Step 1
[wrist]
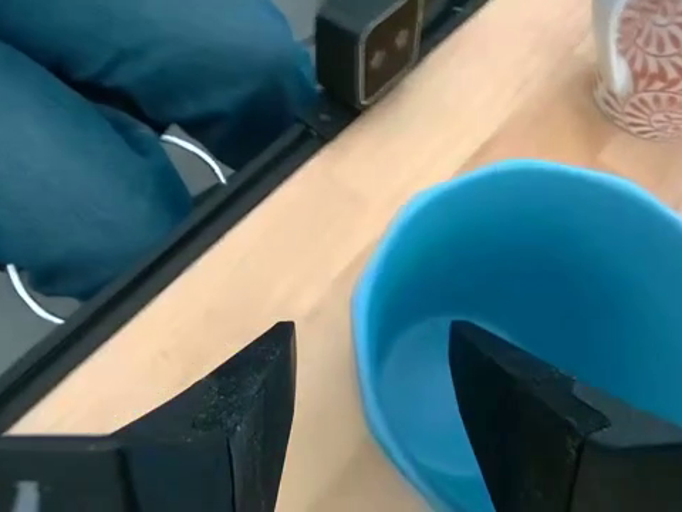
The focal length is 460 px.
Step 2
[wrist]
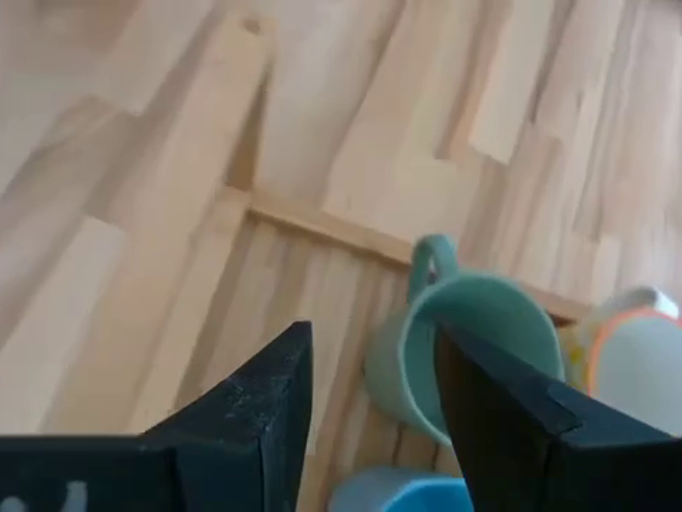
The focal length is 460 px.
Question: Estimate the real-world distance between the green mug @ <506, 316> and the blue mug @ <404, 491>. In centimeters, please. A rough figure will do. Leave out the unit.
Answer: 11

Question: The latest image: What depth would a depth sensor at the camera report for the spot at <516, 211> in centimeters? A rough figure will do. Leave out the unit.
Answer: 38

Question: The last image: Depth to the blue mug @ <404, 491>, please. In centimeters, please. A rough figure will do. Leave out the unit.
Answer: 23

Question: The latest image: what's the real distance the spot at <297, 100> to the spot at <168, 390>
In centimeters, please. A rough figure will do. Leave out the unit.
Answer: 23

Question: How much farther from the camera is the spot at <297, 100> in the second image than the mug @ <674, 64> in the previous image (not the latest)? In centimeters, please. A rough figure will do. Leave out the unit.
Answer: 16

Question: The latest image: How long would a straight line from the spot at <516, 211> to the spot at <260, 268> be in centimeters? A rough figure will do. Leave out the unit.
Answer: 22

